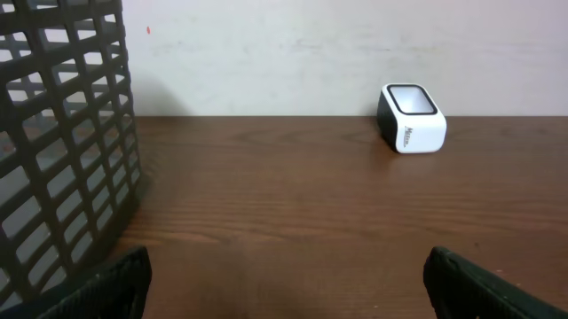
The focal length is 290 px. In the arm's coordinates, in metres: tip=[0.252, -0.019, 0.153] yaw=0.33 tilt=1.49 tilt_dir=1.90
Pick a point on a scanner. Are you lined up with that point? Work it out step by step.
Scanner: at (412, 130)
Where the gripper would land if it went straight down: below the image
Gap right in the image ≈ 0.213 m
Gap up in the image ≈ 0.370 m
Image right, in the arm's axes = (cos(yaw), sin(yaw)) = (cos(0.33), sin(0.33)) = (0.946, 0.324)
Image up, in the arm's axes = (-sin(yaw), cos(yaw)) = (-0.324, 0.946)
Move = gap right × image right + gap up × image up = 0.213 × (0.946, 0.324) + 0.370 × (-0.324, 0.946) = (0.082, 0.419) m
Target = tip + move = (0.252, -0.019) + (0.082, 0.419) = (0.334, 0.400) m
Length of the move = √(0.082² + 0.419²) = 0.427 m
Lined up (within 0.02 m)? 0.427 ≥ 0.02, so no
